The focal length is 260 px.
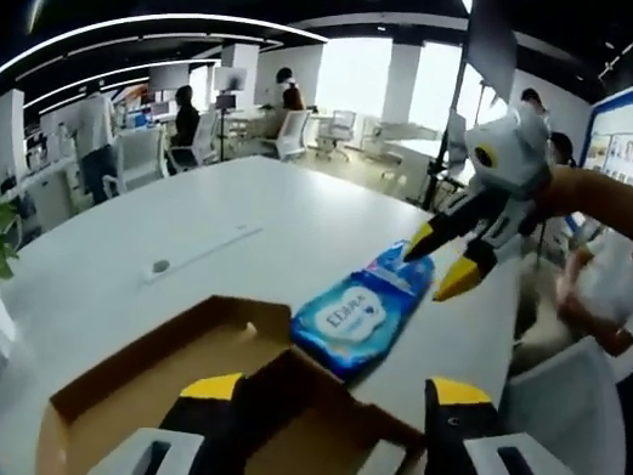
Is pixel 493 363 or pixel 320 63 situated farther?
pixel 320 63

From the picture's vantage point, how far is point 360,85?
4.24 meters

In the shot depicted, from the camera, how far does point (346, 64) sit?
13.829 feet

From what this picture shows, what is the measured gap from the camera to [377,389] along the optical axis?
0.27 meters

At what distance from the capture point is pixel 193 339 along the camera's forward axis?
295 millimetres

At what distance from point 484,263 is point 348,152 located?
4788mm

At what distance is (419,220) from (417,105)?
4.11m

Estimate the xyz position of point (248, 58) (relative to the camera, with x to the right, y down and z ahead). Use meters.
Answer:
(-1.597, -4.037, 4.607)

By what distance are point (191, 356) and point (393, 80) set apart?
4.92m

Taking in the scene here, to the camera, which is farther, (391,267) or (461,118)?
(461,118)

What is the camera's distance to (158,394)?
0.662 ft

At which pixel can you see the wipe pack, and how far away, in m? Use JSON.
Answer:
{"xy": [354, 317], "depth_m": 0.332}

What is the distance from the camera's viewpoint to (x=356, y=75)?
13.775ft

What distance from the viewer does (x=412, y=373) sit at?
0.29m

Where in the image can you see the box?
[129, 394]

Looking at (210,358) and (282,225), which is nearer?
(210,358)

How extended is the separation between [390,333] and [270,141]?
8.765ft

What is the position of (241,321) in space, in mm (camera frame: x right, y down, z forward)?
(-94, 101, 294)

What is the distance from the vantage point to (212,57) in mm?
4884
